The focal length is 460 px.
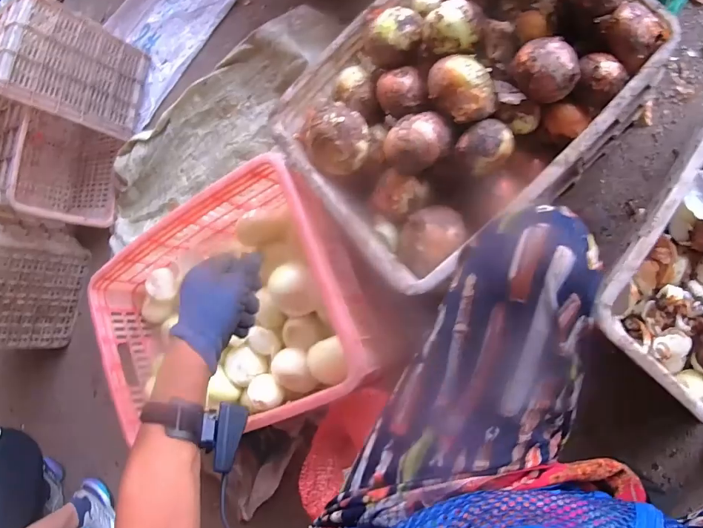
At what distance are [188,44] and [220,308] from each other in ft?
3.415

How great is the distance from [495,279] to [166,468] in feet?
1.007

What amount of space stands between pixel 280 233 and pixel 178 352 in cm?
41.0

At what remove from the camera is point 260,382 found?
2.466 feet

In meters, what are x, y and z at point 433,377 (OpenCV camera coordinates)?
(0.064, 0.090, 0.350)

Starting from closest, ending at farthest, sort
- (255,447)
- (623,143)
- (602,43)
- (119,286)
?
(602,43), (623,143), (119,286), (255,447)

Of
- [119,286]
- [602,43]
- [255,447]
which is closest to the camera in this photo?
[602,43]

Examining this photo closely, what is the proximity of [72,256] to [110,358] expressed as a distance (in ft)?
1.811

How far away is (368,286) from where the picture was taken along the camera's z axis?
2.283 ft

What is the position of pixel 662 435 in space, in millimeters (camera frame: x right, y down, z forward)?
(533, 310, 619)

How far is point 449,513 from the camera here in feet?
0.898

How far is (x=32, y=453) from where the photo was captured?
110.6 centimetres

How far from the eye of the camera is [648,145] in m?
0.681

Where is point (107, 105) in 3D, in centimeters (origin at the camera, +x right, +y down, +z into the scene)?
(-67.6, -41.9, 106.7)

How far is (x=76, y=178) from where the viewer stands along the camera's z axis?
4.096ft

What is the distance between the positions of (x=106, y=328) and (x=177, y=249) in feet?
0.714

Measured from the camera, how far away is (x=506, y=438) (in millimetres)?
327

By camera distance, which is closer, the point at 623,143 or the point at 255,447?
the point at 623,143

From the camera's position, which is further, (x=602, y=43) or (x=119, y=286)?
(x=119, y=286)

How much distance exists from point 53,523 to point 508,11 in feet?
5.325

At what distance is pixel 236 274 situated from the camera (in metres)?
0.445

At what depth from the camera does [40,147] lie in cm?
112.1
